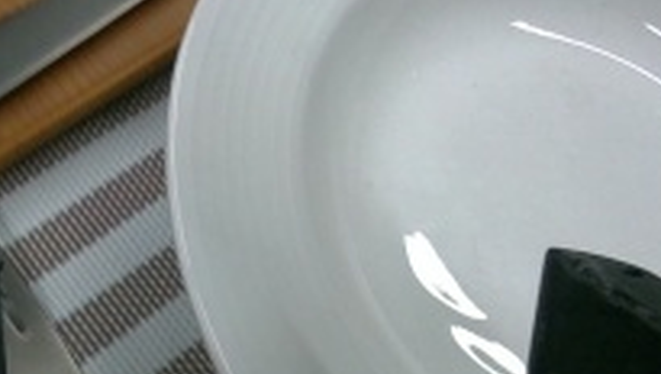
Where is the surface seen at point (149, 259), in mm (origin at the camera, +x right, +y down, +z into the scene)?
(-43, 17, 161)

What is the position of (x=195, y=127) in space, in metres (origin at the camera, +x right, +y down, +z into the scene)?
(-0.027, -0.012, 0.140)

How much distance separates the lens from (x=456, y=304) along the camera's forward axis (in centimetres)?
17.2

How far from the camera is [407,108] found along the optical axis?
19.1 cm

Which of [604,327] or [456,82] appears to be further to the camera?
[456,82]

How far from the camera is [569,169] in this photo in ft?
0.66

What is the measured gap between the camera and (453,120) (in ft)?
0.65

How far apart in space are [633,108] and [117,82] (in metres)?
0.14

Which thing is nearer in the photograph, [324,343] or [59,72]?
[324,343]

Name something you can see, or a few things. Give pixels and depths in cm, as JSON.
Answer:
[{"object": "white plate", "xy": [559, 162], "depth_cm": 20.1}, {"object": "striped placemat", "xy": [117, 307], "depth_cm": 15.3}]

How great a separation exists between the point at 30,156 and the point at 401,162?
3.69 inches

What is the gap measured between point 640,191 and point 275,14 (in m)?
0.11

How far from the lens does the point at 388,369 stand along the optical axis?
0.471ft

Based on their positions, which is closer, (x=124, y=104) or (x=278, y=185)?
(x=278, y=185)

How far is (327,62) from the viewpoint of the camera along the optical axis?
0.548ft

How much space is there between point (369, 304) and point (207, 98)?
5.6 centimetres

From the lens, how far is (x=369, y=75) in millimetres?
182

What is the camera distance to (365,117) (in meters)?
0.18
